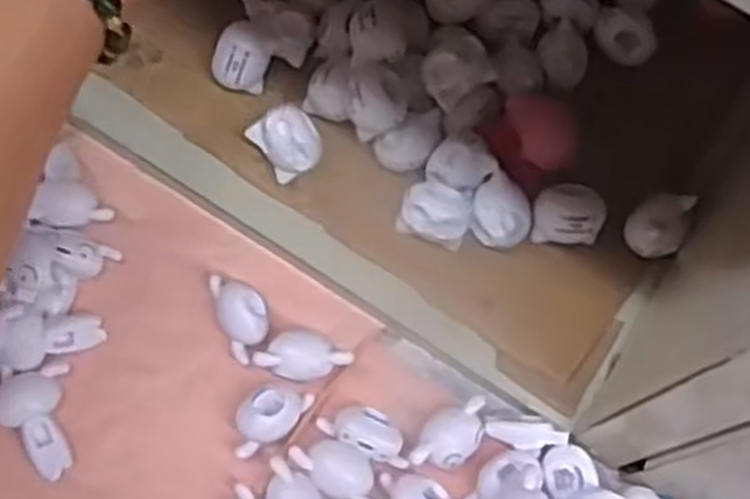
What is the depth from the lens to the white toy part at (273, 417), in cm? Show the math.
Opposite edges: (238, 435), (313, 396)
Actual size across the view ≈ 2.9 cm
Size in the image = √((313 - 238)² + (435 - 396)²) = 85 px
Focal length ≈ 930 px
Depth = focal length · actual size / size in the image = 930 · 2.9 / 85 = 31.7 cm
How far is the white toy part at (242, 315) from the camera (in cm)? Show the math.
Opposite edges: (223, 277), (245, 366)
Actual size across the view ≈ 3.3 cm
Size in the image = √((245 - 223)² + (366 - 277)²) = 92 px
Depth = focal length · actual size / size in the image = 930 · 3.3 / 92 = 33.4 cm
